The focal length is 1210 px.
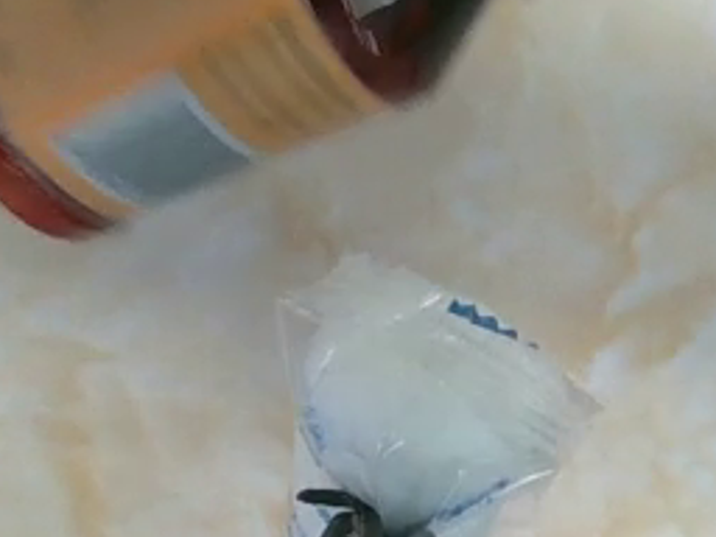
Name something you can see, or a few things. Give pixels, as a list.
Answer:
- small clear packet (423, 406)

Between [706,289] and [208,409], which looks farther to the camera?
[208,409]

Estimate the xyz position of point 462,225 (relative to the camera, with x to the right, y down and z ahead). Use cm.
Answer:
(2.0, -0.8, 22.8)

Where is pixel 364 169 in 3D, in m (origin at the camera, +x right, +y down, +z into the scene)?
(0.001, -0.017, 0.223)

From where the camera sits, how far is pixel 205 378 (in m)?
0.259

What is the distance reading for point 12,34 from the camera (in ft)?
0.568

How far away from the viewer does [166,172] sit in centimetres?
17.6

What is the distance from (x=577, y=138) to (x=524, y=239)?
0.023 m

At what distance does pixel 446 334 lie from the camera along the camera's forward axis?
13.8 centimetres

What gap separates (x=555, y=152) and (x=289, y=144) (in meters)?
0.061

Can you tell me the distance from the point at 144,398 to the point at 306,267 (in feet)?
0.179

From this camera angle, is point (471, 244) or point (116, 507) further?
point (116, 507)

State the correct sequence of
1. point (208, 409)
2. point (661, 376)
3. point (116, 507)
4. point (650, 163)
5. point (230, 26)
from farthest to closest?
point (116, 507) > point (208, 409) > point (661, 376) > point (650, 163) > point (230, 26)

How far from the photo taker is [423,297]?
140 millimetres

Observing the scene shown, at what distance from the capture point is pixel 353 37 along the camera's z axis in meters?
0.160

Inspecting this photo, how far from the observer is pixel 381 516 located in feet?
0.445

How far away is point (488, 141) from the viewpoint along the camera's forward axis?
0.216 metres

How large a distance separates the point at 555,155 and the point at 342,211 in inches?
1.61
